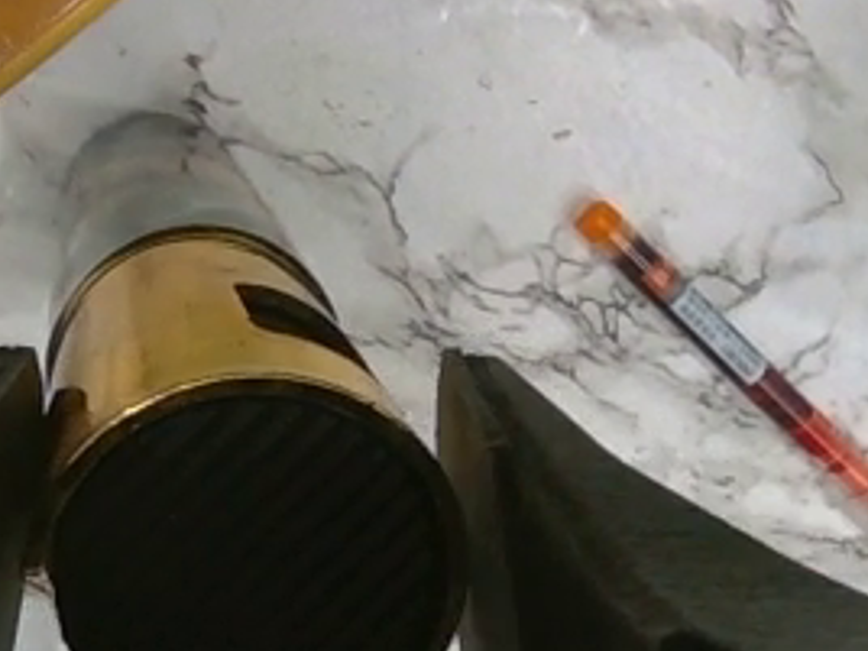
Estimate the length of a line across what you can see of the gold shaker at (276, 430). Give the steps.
Actual size ≈ 3.6 cm
Edge pixels: (50, 430), (412, 430)
Size in pixels = 412 − 50 = 362 px
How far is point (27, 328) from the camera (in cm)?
29.0
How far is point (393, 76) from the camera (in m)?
0.287
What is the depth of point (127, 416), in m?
0.118
